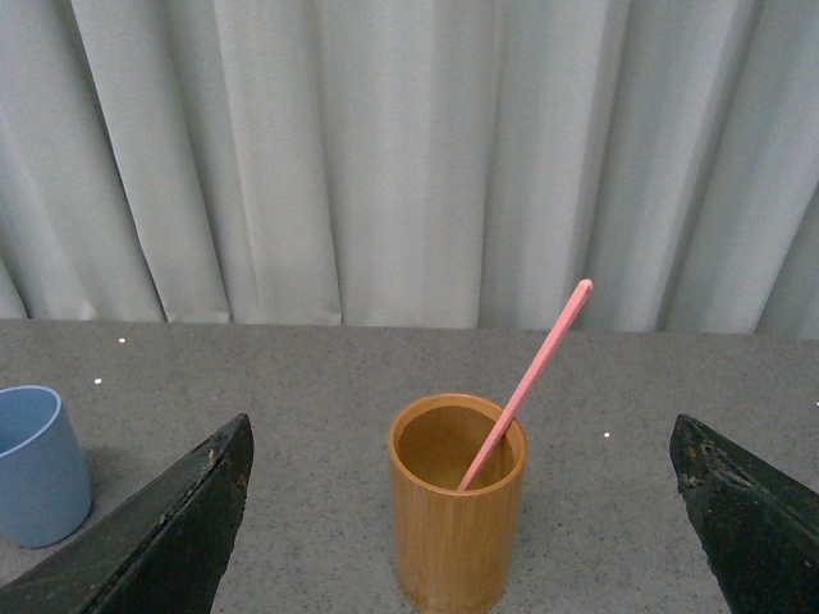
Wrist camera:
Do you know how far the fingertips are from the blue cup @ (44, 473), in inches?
15.1 in.
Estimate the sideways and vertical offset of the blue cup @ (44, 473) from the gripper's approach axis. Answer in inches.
10.6 in to the left / 8.2 in down.
